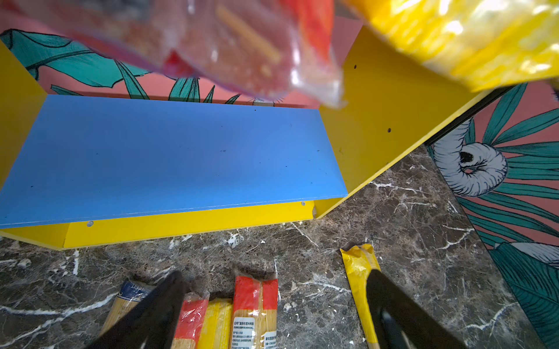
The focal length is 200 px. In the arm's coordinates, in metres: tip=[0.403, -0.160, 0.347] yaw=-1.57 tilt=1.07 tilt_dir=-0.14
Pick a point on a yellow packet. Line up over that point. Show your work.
Yellow packet: pixel (360, 259)
Going straight down, the gripper lands at: (231, 300)
Gap right in the picture: about 0.265 m
Gap up in the picture: about 0.071 m
Picture right, in the arm's axes = (cos(yaw), sin(yaw)) = (cos(-1.57), sin(-1.57)) = (0.001, -1.000)
Picture up, in the arm's axes = (-sin(yaw), cos(yaw)) = (1.000, 0.001)
Move = gap right * picture right + gap up * picture up = 0.265 * (0.001, -1.000) + 0.071 * (1.000, 0.001) = (0.071, -0.265) m
Target = tip + move = (0.403, -0.160) + (0.071, -0.265) = (0.474, -0.425) m
Distance to move = sqrt(0.071^2 + (-0.265)^2) = 0.274 m
Already lined up (within 0.02 m)? 0.274 >= 0.02, so no
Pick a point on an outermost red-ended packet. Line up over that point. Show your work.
Outermost red-ended packet: pixel (255, 301)
Going straight down, the gripper lands at: (231, 300)
Gap right in the picture: about 0.038 m
Gap up in the picture: about -0.002 m
Picture right, in the arm's axes = (cos(yaw), sin(yaw)) = (cos(-1.57), sin(-1.57)) = (0.001, -1.000)
Picture up, in the arm's axes = (-sin(yaw), cos(yaw)) = (1.000, 0.001)
Move = gap right * picture right + gap up * picture up = 0.038 * (0.001, -1.000) + (-0.002) * (1.000, 0.001) = (-0.002, -0.038) m
Target = tip + move = (0.403, -0.160) + (-0.002, -0.038) = (0.401, -0.198) m
Distance to move = sqrt((-0.002)^2 + (-0.038)^2) = 0.038 m
Already lined up (within 0.02 m)? 0.038 >= 0.02, so no
